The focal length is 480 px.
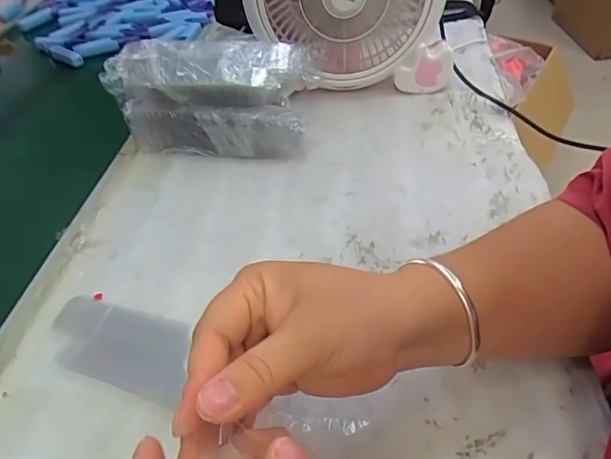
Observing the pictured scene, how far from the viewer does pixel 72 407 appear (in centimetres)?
32.0

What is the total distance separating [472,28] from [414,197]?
428 mm

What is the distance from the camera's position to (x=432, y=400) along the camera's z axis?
310 millimetres

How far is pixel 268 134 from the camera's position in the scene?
1.590ft

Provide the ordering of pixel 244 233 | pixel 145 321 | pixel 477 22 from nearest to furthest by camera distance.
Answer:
1. pixel 145 321
2. pixel 244 233
3. pixel 477 22

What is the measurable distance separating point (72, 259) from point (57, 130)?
2.454 feet

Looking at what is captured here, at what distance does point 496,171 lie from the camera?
1.450 ft

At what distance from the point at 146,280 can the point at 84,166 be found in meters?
0.82

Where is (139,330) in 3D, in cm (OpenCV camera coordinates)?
(-12.2, 7.4, 35.3)

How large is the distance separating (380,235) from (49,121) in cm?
91.6

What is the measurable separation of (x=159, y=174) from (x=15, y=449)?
0.28 meters

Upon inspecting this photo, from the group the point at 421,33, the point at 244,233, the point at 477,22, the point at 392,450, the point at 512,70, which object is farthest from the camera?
the point at 512,70

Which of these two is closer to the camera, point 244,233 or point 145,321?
point 145,321

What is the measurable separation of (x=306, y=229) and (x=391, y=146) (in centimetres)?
15.5

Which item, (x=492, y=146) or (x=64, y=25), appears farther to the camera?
(x=64, y=25)

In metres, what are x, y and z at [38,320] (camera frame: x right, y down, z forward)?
(-0.209, 0.071, 0.376)

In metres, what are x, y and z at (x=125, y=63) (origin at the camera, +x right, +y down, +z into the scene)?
(-0.180, -0.166, 0.480)

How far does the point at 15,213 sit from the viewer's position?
1.12 meters

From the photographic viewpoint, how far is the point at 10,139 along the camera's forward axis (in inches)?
40.33

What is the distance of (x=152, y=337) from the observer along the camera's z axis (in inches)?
13.69

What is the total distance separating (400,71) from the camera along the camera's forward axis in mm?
560

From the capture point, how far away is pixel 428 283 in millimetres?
252

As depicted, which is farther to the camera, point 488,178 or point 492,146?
point 492,146
